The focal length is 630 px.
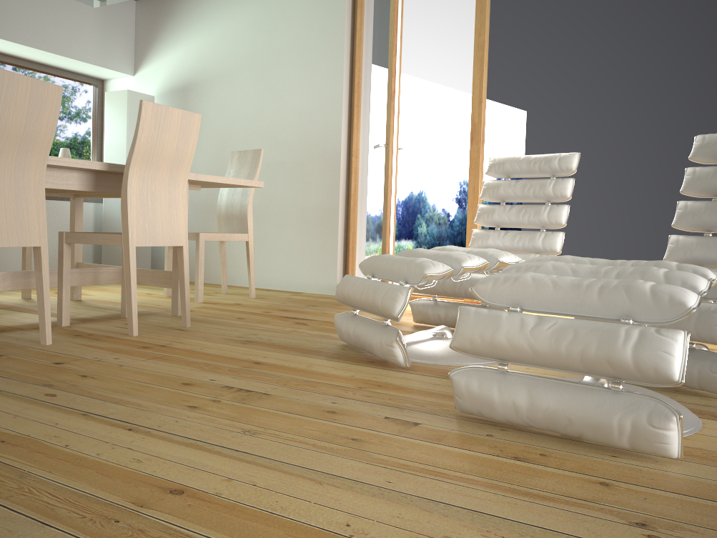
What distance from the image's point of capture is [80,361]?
2238 mm

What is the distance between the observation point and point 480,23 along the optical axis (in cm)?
416

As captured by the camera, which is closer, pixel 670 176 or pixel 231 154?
pixel 670 176

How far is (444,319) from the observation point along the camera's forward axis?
3166 millimetres

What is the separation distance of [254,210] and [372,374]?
3.05m

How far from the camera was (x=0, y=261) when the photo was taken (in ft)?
15.4

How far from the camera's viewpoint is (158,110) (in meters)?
2.76

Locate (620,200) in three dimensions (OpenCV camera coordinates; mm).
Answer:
(1578, -414, 3806)

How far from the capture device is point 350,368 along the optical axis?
2.28 meters

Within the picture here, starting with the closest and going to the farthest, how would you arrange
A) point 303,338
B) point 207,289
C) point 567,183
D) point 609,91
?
point 303,338
point 567,183
point 609,91
point 207,289

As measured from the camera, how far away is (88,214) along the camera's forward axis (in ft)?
17.4

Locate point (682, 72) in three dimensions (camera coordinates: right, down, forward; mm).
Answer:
(1865, -1132, 3611)

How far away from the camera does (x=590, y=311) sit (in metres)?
1.59

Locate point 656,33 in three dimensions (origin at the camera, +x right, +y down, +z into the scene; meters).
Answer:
(1.75, -1.38, 3.67)

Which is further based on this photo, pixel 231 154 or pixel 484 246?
pixel 231 154

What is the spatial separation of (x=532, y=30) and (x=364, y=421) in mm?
3234

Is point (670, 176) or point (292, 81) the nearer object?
point (670, 176)

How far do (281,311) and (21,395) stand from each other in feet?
6.43

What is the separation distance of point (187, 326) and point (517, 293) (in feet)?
6.05

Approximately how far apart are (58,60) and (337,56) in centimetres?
237

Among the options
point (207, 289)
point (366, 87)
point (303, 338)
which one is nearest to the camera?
point (303, 338)

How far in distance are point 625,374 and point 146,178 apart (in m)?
2.17

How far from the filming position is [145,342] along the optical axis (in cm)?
263
